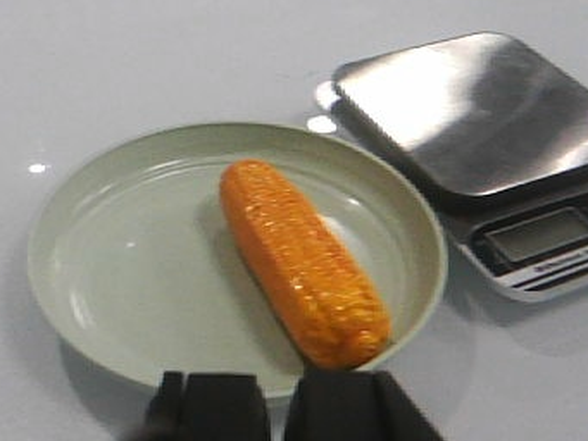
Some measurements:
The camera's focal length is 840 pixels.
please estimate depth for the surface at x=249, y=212 39.7 cm
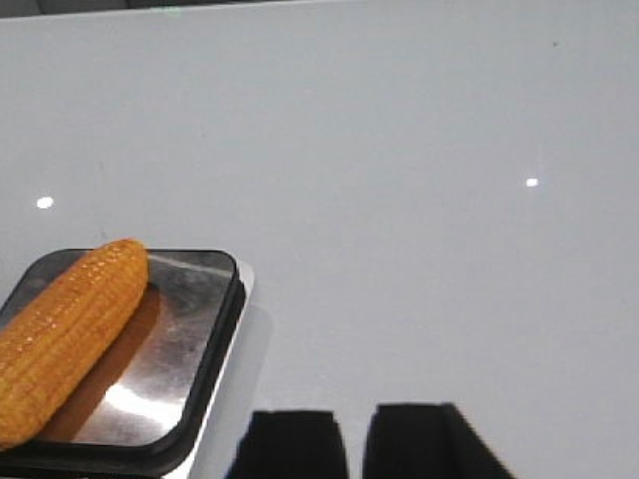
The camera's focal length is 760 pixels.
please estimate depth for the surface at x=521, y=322 44.2 cm
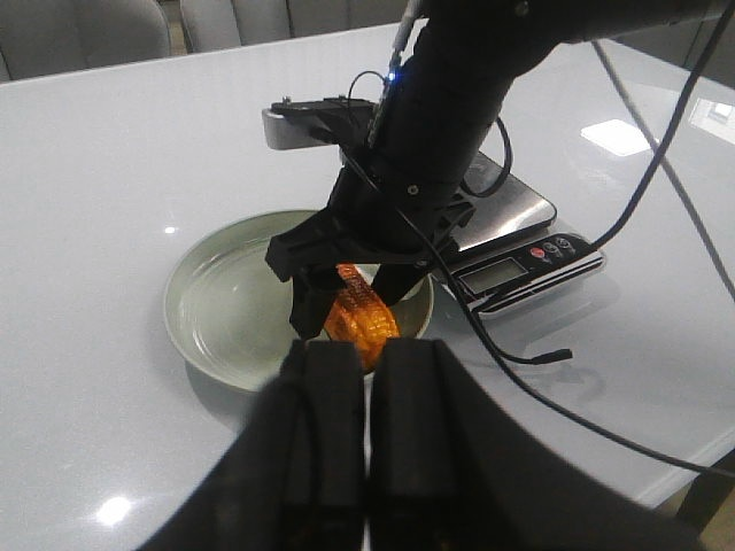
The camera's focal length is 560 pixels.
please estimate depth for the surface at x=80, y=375 38.6 cm
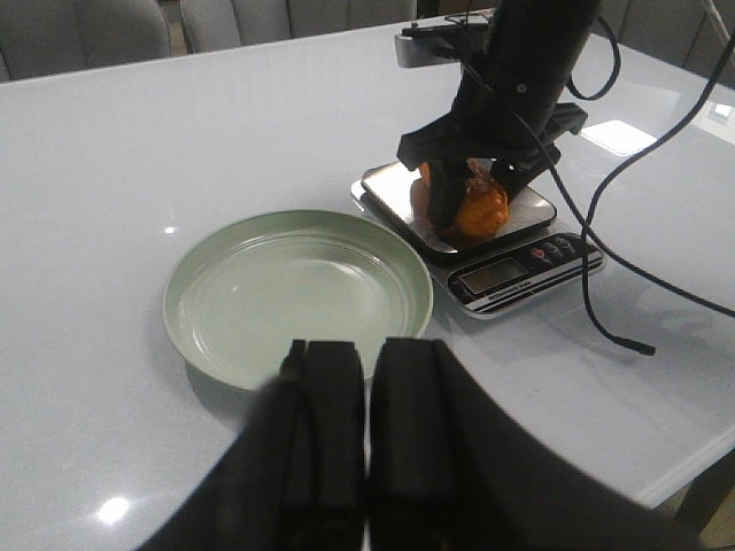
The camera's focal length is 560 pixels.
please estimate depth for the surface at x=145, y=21 98.2 cm
